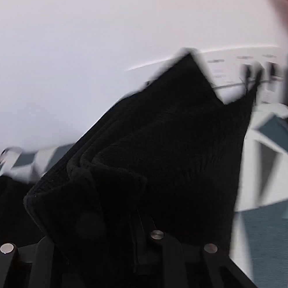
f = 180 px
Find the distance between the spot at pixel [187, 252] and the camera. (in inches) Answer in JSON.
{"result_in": 2.7}
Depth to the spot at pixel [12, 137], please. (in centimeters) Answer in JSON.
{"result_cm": 49.1}
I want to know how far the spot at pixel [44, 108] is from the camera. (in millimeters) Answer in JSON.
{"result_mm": 434}
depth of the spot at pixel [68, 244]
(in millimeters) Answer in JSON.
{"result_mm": 62}
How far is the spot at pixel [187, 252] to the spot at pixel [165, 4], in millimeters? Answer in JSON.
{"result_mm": 393}
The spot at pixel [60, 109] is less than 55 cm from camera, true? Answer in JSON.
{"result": true}
